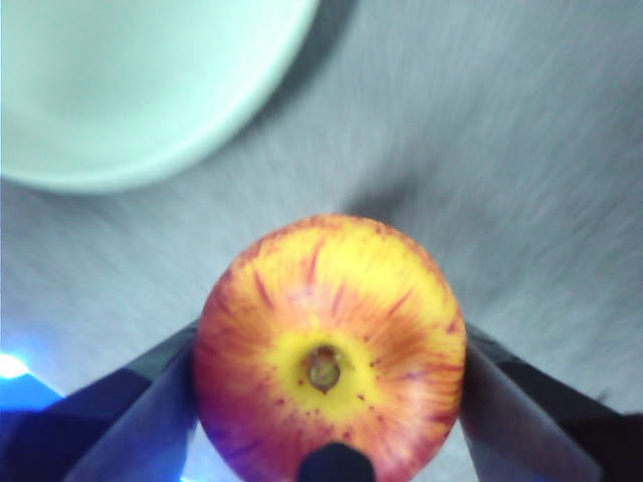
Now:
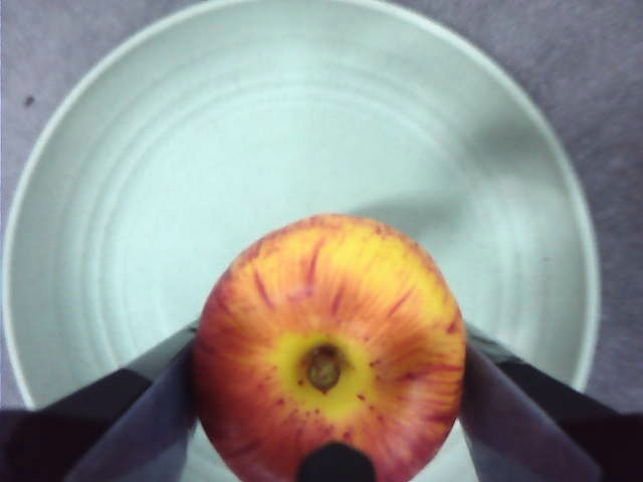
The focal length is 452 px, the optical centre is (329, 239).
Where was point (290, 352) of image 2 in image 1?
moved
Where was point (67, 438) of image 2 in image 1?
on the gripper
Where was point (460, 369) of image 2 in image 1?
on the gripper
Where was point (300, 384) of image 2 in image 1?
moved
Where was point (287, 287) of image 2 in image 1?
moved
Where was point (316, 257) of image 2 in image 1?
moved
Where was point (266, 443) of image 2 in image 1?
moved
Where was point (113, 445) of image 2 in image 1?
on the gripper
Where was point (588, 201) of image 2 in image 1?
out of view
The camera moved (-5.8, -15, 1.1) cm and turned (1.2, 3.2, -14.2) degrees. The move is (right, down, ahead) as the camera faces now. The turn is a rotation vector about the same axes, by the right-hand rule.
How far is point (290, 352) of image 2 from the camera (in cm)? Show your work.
Same point in image 1: it moved, so can't triangulate
Depth ≈ 9.5 cm
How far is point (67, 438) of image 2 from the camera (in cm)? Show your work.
Same point in image 1: it moves with the camera, so can't triangulate
Depth ≈ 6.7 cm
